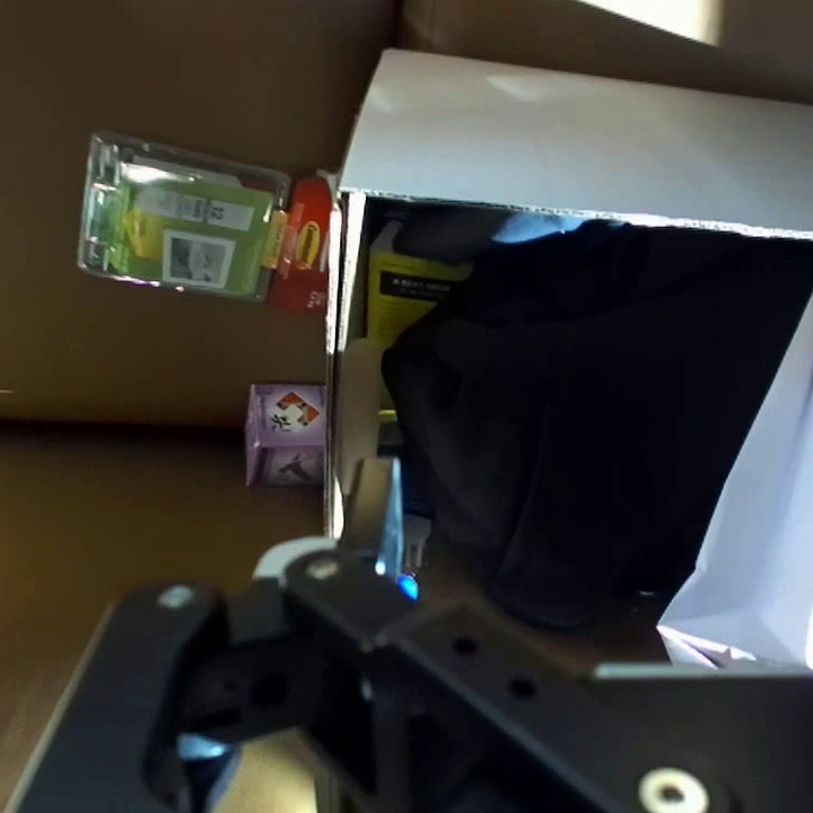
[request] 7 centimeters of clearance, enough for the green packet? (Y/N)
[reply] N
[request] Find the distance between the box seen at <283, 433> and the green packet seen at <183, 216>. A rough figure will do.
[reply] 18 centimeters
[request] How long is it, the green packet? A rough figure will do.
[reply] 13 centimeters
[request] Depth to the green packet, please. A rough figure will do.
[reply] 55 centimeters
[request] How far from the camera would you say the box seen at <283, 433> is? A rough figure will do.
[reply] 65 centimeters
